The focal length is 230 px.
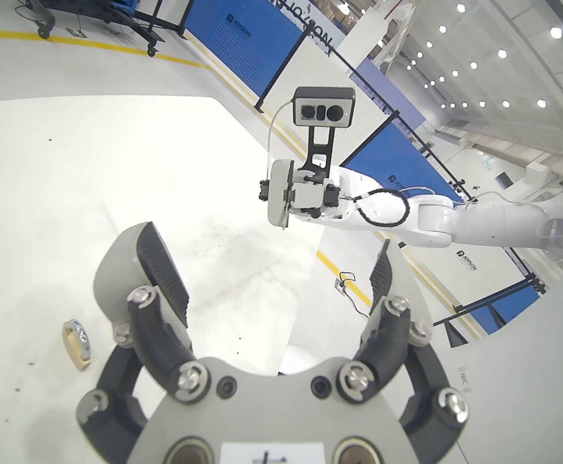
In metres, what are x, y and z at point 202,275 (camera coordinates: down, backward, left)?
(0.070, -0.361, 0.128)

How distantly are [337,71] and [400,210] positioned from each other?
10.082ft

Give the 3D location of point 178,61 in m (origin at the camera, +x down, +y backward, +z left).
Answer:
(-1.921, -2.431, 1.166)

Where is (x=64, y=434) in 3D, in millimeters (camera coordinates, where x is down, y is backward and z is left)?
(183, -174, 196)

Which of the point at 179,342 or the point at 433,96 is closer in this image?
the point at 179,342

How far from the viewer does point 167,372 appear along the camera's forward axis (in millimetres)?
65

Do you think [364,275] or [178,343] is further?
[364,275]

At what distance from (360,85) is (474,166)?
10.593 ft

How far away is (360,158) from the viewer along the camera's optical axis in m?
3.124

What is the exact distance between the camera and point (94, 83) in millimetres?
1446

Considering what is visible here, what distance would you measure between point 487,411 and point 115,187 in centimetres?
61.4

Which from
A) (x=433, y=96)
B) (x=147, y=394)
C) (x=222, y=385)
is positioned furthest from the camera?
(x=433, y=96)

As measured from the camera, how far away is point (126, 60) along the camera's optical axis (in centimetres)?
182.7

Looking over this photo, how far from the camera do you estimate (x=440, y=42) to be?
4.559m

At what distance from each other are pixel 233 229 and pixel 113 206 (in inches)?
8.35

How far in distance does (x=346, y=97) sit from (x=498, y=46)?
609.6 centimetres

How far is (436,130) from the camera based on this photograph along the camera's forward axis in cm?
512.7

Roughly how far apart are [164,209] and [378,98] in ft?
10.241

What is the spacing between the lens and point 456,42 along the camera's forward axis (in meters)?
4.253

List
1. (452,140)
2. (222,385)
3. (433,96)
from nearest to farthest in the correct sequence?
(222,385) → (452,140) → (433,96)

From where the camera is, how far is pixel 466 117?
5.312m

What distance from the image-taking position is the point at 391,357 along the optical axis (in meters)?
0.069

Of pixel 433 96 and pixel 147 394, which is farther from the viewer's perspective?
pixel 433 96
